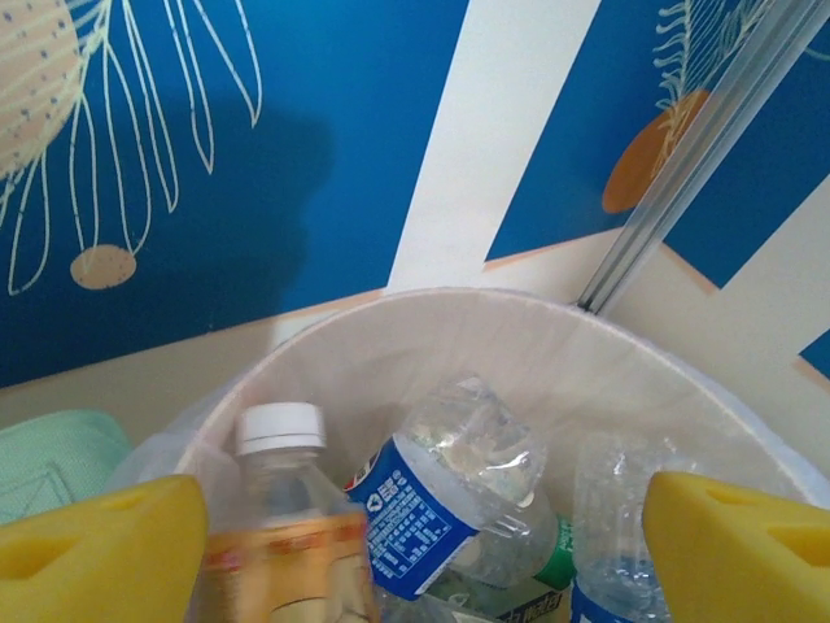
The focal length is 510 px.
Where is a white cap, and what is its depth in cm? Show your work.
Location: (278, 425)
Edges: (238, 430), (322, 422)
Size in pixels = √((322 − 238)² + (430 − 422)²) = 84 px
Actual size ≈ 2.9 cm
Depth = focal length × actual size ÷ size in pixels = 510 × 2.9 ÷ 84 = 17.6 cm
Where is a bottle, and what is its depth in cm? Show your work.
Location: (431, 457)
Edges: (392, 439), (477, 532)
Size in pixels = √((477 − 392)² + (532 − 439)²) = 126 px
Actual size ≈ 5.1 cm
Depth = focal length × actual size ÷ size in pixels = 510 × 5.1 ÷ 126 = 20.6 cm
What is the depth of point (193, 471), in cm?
16.4
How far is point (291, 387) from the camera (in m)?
0.216
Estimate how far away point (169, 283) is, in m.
0.348
